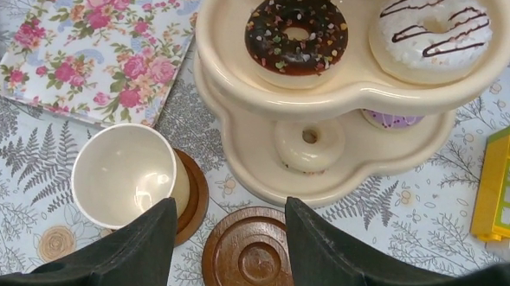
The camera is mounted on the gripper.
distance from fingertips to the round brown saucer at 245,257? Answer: Approx. 19.5 centimetres
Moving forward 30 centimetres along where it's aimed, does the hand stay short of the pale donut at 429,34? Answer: No
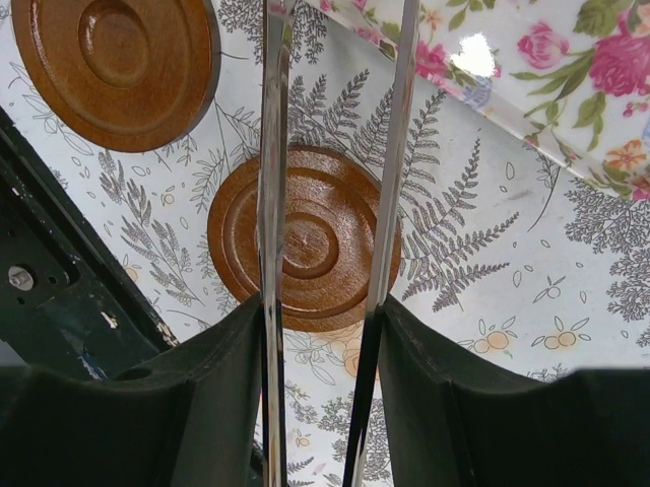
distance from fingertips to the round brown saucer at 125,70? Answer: Approx. 16.2 centimetres
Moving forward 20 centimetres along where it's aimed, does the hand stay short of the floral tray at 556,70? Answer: No
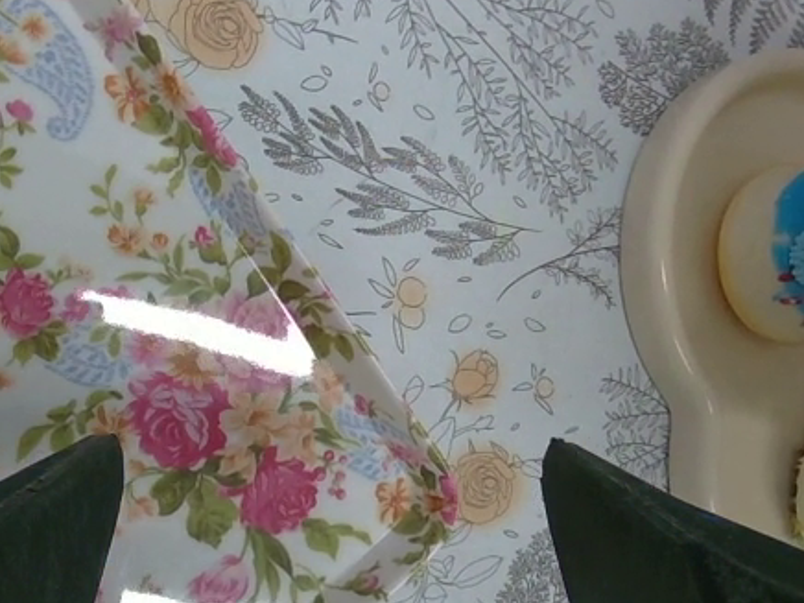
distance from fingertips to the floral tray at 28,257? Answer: Approx. 11.2 centimetres
